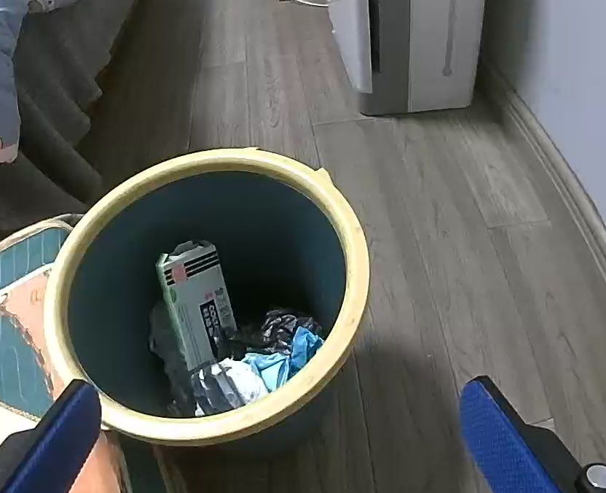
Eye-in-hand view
For this image, determine the depth of the surface at (x=443, y=353). Report lengths in inches.
21.5 inches
Which of these two is further from the camera: the surface at (x=87, y=192), the surface at (x=269, y=136)?
the surface at (x=269, y=136)
What is the Euclidean distance between the surface at (x=397, y=317) and the surface at (x=4, y=251)? Report lengths in inches.
19.2 inches
How far is the surface at (x=284, y=31) to the surface at (x=443, y=353)? Report lengths in inches.
36.9 inches
Can you tell how far the surface at (x=284, y=31) is from the camera? Report lengths in inches.
43.6 inches
What's the depth of the surface at (x=400, y=341) in this frame? Report lengths in inches.
22.2 inches
Let me know the depth of the surface at (x=4, y=251). Report lengths in inches.
15.8 inches
Between the surface at (x=87, y=192) and the surface at (x=269, y=136), what's the distance? Report lengths in inches.
13.9 inches
